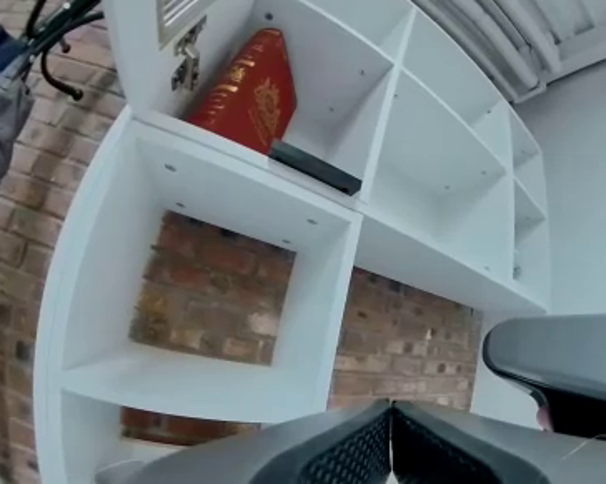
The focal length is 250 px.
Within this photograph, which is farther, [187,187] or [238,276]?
[238,276]

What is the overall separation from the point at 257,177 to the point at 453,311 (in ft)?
2.657

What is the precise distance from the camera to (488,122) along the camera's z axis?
0.659 m

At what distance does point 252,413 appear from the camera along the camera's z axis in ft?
0.788

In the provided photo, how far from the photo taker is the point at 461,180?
636 millimetres

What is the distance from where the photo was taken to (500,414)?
517 mm

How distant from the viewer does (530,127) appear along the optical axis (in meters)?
1.101

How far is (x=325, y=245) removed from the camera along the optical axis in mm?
382

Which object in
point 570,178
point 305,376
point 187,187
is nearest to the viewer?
point 305,376

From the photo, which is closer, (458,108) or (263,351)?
(263,351)

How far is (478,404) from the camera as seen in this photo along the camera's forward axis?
606 mm

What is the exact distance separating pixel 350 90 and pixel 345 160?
197 millimetres

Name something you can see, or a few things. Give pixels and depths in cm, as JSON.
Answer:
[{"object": "dark slab", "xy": [317, 168], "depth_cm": 30.2}]

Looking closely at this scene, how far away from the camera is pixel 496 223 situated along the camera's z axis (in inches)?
20.30

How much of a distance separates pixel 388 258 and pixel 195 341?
0.434m

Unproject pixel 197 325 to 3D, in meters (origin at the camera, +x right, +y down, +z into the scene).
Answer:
(-0.227, 0.165, 0.522)

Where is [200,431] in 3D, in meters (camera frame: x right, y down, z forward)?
(-0.237, 0.370, 0.444)

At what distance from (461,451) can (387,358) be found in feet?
2.227
